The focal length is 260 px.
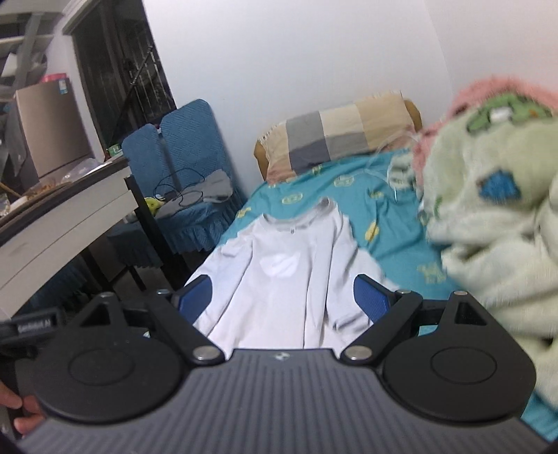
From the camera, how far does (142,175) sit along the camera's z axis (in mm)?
1484

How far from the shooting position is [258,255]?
0.586 metres

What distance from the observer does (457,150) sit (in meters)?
0.350

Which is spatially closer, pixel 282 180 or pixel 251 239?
pixel 251 239

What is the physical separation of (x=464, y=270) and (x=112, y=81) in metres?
2.239

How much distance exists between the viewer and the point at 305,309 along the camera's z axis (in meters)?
0.384

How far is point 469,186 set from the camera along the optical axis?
0.283m

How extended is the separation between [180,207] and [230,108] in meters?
0.618

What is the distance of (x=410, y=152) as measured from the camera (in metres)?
0.735

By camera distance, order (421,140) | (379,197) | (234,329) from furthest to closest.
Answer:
(379,197) → (421,140) → (234,329)

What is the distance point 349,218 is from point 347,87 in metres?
0.862

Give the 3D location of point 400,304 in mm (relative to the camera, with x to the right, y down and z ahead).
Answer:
(41, 30, 81)

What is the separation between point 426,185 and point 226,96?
1.230 meters

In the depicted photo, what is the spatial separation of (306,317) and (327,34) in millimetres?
1299

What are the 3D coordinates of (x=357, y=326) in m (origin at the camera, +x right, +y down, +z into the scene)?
(0.099, 0.147, 0.318)

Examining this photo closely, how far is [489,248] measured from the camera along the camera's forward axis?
0.242 m

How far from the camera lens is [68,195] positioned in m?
0.585

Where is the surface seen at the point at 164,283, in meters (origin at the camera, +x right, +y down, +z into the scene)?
(-0.745, 0.416, 1.456)

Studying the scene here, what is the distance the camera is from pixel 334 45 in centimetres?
108.8

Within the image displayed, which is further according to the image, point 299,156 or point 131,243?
point 131,243

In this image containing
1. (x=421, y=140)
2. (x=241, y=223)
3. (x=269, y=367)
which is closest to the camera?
(x=269, y=367)

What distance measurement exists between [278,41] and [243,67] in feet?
0.788

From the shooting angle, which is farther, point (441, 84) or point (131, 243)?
point (131, 243)
